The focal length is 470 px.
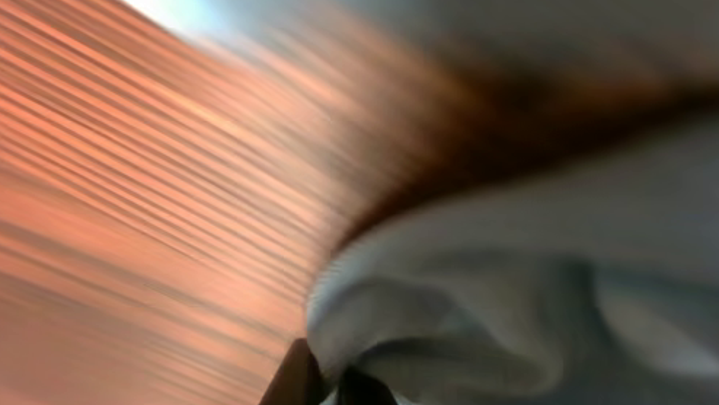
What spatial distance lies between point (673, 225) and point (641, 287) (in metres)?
0.015

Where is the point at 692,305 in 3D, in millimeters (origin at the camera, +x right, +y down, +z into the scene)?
(62, 19, 91)

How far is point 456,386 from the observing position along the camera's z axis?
4.07 inches

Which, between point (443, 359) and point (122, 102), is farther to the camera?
point (443, 359)

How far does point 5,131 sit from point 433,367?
98mm

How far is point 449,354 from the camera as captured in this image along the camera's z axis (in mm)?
98

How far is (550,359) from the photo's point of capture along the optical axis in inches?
3.76

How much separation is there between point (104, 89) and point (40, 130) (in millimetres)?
20

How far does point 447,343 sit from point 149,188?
65mm

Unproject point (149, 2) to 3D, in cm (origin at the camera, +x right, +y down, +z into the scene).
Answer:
(-3.2, -3.1, 7.0)

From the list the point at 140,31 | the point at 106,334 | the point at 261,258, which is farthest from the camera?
the point at 106,334

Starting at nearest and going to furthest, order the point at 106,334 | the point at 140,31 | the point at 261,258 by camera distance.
the point at 140,31 < the point at 261,258 < the point at 106,334

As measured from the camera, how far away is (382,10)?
0.062m

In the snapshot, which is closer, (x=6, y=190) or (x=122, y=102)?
(x=122, y=102)

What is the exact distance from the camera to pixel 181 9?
0.070m

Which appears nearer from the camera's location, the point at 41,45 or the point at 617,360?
the point at 41,45

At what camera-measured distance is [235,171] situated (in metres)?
0.079

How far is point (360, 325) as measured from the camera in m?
0.094

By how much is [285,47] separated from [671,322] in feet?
0.289

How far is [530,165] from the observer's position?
7.6 cm

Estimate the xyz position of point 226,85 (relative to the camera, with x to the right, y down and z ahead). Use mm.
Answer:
(-20, -18, 70)

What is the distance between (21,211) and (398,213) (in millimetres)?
84

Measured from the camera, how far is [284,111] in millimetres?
71
